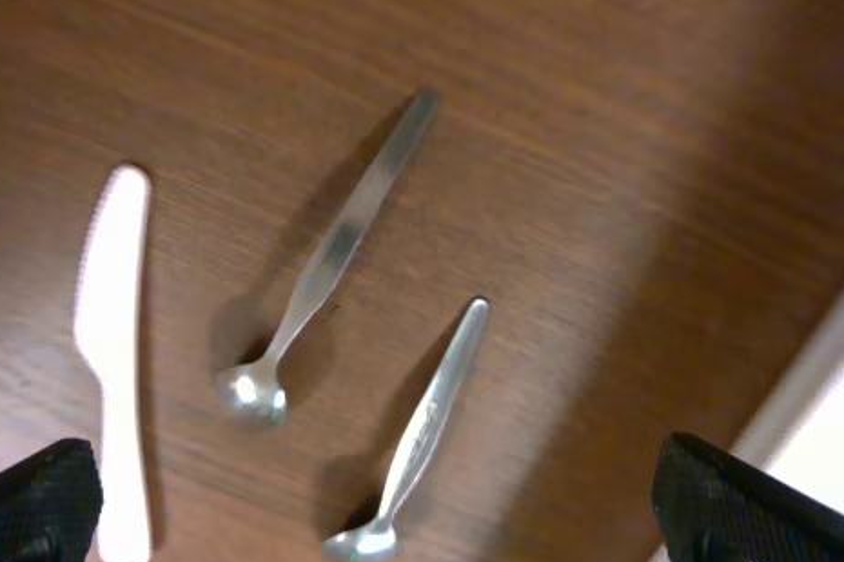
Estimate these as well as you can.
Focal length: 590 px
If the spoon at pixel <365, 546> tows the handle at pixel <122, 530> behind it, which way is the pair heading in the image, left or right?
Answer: right
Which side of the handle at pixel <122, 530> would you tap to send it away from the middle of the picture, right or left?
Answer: right
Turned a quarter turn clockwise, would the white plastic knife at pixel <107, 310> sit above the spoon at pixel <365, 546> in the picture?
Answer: yes
